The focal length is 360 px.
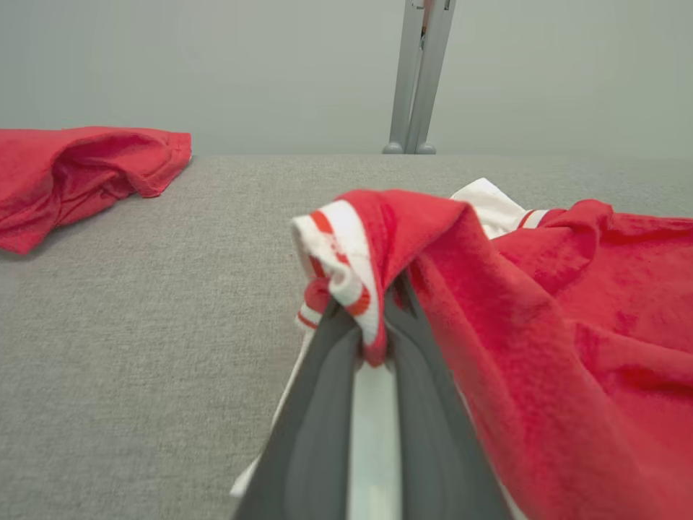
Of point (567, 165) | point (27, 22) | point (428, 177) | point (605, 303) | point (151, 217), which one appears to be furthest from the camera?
point (27, 22)

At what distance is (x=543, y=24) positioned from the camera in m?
0.54

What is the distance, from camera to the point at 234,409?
0.17 meters

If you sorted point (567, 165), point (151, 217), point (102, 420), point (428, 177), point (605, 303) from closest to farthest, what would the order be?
1. point (102, 420)
2. point (605, 303)
3. point (151, 217)
4. point (428, 177)
5. point (567, 165)

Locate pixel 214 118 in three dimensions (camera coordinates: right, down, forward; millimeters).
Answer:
(-230, -249, 613)

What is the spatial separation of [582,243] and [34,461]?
31.8cm

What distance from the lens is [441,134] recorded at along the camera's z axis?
670mm

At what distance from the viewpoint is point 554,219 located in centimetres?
22.7

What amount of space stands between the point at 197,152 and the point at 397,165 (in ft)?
1.47

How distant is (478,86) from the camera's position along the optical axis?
60.8cm

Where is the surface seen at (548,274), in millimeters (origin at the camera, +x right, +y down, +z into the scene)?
(123, 8, 210)

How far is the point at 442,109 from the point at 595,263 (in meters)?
0.49

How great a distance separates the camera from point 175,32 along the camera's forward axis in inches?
20.30

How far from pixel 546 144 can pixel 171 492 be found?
80.9 centimetres

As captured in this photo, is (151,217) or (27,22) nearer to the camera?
(151,217)

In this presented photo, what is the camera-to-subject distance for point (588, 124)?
2.208 feet

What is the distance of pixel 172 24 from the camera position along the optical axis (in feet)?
1.67

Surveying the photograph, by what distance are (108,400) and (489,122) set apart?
2.321 feet

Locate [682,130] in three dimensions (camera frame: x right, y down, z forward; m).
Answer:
(0.727, -0.280, 0.696)

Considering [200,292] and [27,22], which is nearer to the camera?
[200,292]

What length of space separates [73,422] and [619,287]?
1.063 feet

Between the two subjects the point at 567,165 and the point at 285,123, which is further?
the point at 285,123

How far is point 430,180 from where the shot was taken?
0.34 metres
